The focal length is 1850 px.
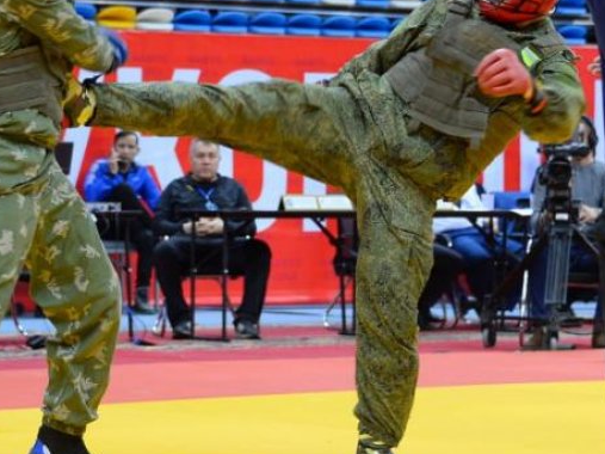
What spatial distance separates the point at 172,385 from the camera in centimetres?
1042

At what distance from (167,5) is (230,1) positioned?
2.41ft

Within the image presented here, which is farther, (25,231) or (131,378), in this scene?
(131,378)

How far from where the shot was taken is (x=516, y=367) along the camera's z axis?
11809 mm

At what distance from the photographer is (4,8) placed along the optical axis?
6.02 m

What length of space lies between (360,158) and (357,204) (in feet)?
0.58

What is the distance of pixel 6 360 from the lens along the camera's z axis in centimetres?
1203

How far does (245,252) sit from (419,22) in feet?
23.7

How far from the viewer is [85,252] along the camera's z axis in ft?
20.8

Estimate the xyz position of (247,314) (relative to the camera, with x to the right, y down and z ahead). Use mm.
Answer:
(-404, 644, 13655)

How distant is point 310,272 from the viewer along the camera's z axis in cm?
1669

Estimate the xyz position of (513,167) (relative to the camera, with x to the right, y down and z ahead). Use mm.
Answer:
(1969, -552, 17325)

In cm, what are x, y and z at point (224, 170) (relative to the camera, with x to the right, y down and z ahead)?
(-67, -49, 1609)

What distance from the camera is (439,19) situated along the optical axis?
265 inches

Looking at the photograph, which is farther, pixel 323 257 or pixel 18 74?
pixel 323 257

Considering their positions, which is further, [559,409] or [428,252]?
[559,409]

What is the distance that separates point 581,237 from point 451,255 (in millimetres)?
1206

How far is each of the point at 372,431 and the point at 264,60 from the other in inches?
400

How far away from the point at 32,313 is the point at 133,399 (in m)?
5.60

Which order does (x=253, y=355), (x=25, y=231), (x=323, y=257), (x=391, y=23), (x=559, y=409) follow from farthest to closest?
(x=391, y=23), (x=323, y=257), (x=253, y=355), (x=559, y=409), (x=25, y=231)

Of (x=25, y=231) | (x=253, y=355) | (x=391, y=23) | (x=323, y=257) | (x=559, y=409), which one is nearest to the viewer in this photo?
(x=25, y=231)

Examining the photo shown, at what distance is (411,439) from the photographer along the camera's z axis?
26.3ft

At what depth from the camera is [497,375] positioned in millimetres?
11225
